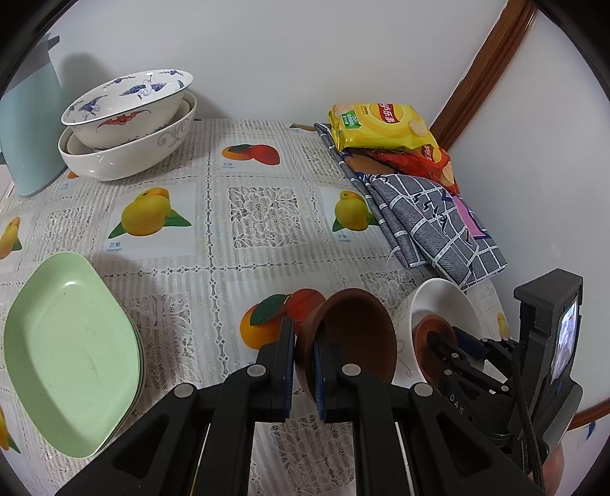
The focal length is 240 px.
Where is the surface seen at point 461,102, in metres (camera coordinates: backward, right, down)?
(-0.376, 0.403, -0.411)

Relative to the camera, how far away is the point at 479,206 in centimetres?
44.9

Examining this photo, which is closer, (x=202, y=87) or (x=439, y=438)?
(x=439, y=438)

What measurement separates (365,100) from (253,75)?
23.8cm

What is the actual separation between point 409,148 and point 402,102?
20.0 cm

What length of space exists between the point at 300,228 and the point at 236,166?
12.1 cm

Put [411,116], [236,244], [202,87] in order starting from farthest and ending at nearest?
[411,116], [202,87], [236,244]

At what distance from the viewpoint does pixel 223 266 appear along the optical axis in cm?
20.4

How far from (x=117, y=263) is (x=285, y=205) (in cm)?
19.1

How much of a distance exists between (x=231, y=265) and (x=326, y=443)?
17.9cm

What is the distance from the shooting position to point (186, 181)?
0.236 m

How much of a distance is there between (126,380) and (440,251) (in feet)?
1.019

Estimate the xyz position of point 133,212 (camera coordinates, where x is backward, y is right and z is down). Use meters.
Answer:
(-0.192, -0.172, -0.054)

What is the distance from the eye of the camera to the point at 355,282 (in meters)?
0.241

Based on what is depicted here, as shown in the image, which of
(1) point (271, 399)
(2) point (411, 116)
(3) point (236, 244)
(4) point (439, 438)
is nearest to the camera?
(4) point (439, 438)

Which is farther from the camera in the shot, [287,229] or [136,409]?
[287,229]

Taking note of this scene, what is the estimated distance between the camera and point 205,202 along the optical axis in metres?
0.231

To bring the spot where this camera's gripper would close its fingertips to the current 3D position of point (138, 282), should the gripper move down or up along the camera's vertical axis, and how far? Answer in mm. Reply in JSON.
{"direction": "up", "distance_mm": 20}

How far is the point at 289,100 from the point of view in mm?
355

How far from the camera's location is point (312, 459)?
0.142 meters

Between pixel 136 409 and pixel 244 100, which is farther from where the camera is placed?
pixel 244 100

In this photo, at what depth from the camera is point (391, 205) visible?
0.269 metres

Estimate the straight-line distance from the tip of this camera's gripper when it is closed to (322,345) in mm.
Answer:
41

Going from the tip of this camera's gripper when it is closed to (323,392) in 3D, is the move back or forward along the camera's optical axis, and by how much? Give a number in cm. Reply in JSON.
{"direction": "back", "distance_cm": 6.2}

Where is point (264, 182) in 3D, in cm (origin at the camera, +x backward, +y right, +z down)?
(-27.4, -4.5, -10.2)

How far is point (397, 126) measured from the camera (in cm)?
31.3

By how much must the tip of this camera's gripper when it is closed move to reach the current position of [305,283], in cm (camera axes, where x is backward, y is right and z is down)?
(-9.2, 0.5, -1.8)
